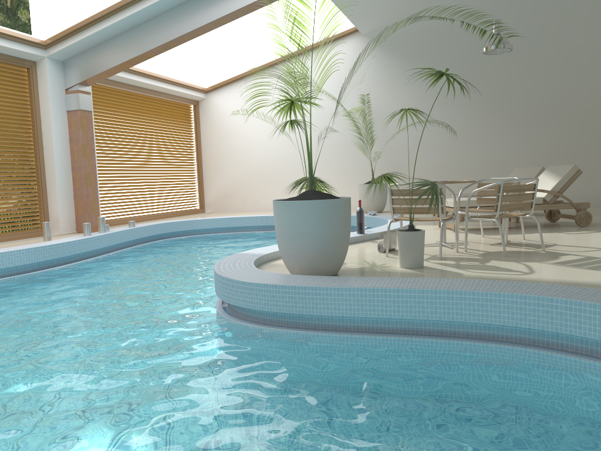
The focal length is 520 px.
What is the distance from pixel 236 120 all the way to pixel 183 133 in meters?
1.45

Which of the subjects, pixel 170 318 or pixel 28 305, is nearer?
pixel 170 318

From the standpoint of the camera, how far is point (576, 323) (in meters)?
2.91

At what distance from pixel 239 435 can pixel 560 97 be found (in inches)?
438

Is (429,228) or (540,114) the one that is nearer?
(429,228)

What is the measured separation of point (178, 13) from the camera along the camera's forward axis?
8349mm

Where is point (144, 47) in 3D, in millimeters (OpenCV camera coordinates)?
(-2581, -2941, 8622)

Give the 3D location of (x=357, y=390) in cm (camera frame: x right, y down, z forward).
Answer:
(29, 83, 262)

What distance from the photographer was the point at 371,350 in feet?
10.6

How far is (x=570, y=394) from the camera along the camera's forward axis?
2.47 meters

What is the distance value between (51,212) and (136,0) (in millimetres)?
3896

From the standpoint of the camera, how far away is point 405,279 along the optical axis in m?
3.65

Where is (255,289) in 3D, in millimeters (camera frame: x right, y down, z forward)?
(-332, 465, 3801)

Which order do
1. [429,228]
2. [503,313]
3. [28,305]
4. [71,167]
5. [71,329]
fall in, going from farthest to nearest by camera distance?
[71,167]
[429,228]
[28,305]
[71,329]
[503,313]

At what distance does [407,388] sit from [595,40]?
10.8 meters

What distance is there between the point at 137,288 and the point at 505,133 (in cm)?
904

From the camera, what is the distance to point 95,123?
1072 centimetres

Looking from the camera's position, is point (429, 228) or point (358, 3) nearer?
point (429, 228)

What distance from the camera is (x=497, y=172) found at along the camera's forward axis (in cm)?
1158

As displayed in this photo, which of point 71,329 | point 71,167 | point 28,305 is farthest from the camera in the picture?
point 71,167

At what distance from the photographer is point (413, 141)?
12.1 m

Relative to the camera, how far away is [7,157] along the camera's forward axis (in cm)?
867

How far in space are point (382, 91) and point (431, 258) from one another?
804 cm
